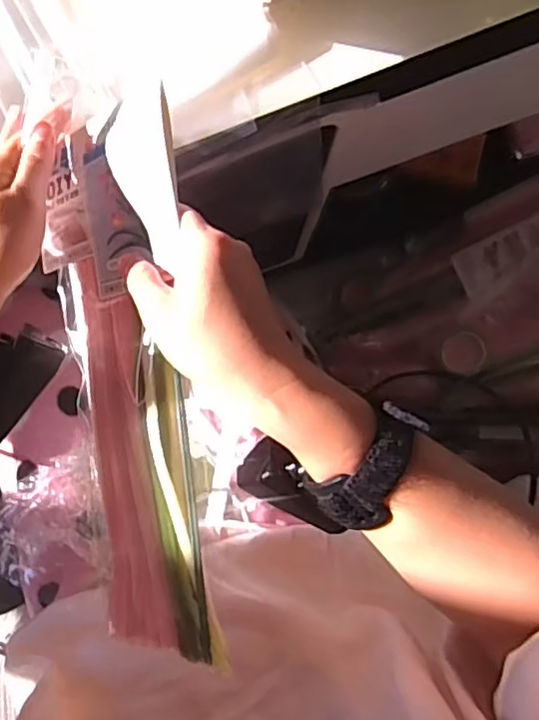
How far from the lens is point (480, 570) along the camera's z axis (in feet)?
1.071

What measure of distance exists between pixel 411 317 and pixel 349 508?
620mm

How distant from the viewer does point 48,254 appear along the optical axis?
37.8 cm

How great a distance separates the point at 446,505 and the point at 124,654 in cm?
25.2

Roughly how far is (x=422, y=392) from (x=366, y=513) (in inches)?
22.00

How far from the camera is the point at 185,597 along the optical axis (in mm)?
336

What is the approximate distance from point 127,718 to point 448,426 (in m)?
0.593

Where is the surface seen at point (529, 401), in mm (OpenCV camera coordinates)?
(303, 62, 862)

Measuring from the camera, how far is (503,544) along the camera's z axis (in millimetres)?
328

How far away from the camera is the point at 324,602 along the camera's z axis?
1.345ft

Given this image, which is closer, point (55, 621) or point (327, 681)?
point (327, 681)

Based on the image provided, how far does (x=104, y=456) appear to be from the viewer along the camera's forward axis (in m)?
0.355

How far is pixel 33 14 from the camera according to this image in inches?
15.87

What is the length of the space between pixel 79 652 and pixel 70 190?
1.088 ft

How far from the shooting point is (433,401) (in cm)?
86.6

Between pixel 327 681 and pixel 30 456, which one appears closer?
pixel 327 681

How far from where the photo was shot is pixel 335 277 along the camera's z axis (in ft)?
3.126

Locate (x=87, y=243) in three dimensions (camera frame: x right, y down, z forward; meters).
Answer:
(-0.112, -0.067, 0.361)

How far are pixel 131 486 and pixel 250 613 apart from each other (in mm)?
131

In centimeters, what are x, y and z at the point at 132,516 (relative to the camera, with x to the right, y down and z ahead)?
(-8.3, 9.4, 34.7)
